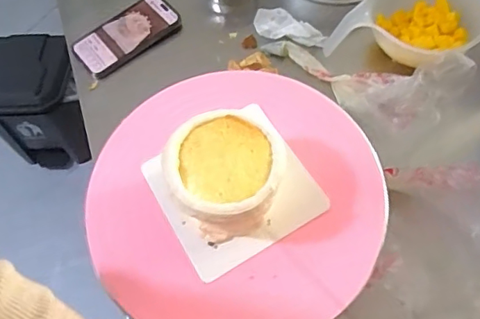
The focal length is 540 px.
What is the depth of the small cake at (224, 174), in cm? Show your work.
Edges: (219, 109), (219, 243)
Real size ≈ 12.5 cm
Size in pixels = 243 − 109 = 134 px
Distance = focal length × real size / size in pixels = 540 × 12.5 / 134 = 50.4 cm
